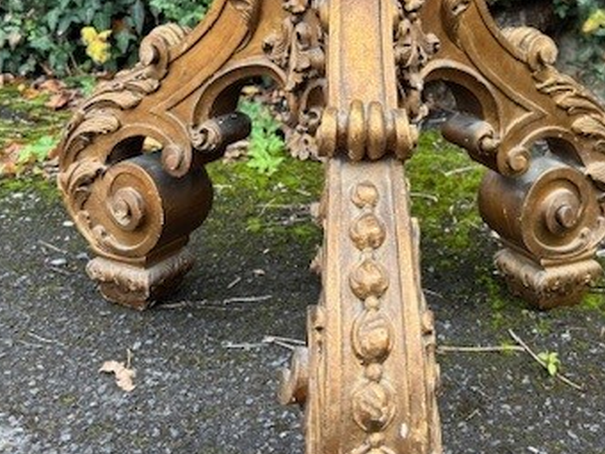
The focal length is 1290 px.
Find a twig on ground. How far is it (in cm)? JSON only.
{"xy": [214, 303], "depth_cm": 142.2}
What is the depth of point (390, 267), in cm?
104.9
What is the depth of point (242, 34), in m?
1.301
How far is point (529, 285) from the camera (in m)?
1.394
